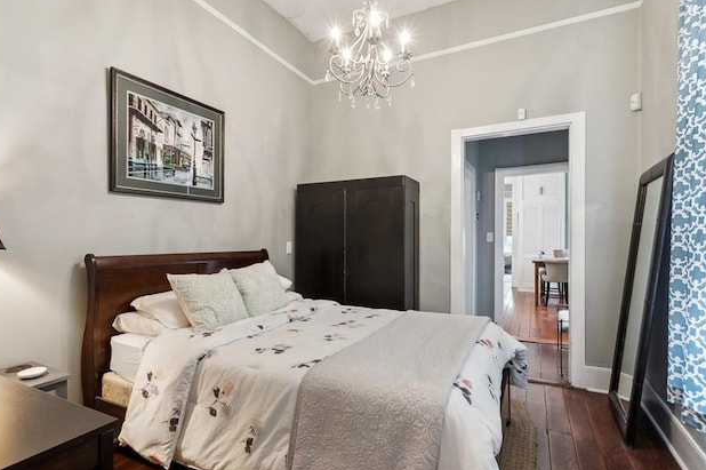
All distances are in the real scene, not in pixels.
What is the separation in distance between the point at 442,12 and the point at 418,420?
147 inches

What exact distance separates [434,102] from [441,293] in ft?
6.18

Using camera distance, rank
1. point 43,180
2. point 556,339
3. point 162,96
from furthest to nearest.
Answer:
point 556,339 → point 162,96 → point 43,180

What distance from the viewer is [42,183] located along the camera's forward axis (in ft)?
6.29

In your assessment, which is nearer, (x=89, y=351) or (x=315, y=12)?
(x=89, y=351)

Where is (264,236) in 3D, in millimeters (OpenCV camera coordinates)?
(-850, 12, 3479)

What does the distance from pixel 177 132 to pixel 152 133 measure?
0.20m

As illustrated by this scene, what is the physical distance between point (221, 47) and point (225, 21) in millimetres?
246

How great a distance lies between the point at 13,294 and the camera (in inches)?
70.9

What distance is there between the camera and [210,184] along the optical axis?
2.88 meters

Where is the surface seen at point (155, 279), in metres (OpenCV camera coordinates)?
(-1.29, 0.29, 2.37)

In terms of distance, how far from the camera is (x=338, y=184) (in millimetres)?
3528

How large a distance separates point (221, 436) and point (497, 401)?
1.24 m

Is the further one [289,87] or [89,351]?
[289,87]

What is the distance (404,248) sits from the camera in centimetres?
325

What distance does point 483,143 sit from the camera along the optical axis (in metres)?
4.88

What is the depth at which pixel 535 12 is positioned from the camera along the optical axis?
10.6 ft

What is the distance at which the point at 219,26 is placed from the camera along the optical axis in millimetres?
2974

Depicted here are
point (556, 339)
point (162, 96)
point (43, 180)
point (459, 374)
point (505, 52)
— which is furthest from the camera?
point (556, 339)

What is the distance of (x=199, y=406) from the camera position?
170 centimetres

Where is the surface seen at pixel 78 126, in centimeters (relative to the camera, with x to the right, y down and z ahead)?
(-157, -62, 206)

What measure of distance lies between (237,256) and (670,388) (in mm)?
2880

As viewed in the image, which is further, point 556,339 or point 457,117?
point 556,339
